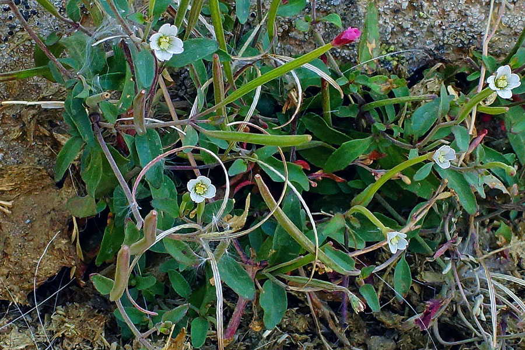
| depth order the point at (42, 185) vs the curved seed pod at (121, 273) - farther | The point at (42, 185) |
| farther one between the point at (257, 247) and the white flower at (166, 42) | The point at (257, 247) |
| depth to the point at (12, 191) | 24.4 cm |
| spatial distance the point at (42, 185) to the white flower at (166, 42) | 8.2 cm |
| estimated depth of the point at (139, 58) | 19.5 cm |
